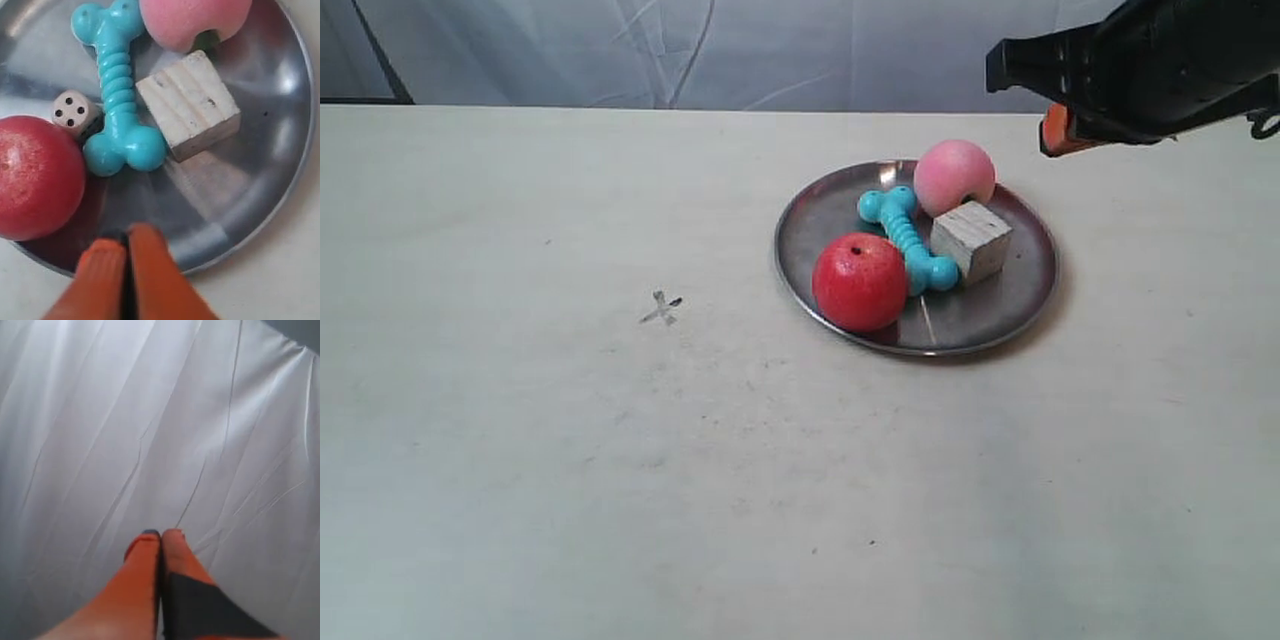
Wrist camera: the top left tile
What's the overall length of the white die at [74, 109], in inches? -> It measures roughly 1.4 in.
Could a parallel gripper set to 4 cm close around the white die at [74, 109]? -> yes
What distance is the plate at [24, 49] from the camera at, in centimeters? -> 38.6 cm from the camera.
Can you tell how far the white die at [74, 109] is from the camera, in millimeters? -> 331 mm.
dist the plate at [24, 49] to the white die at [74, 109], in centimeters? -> roughly 8.8 cm
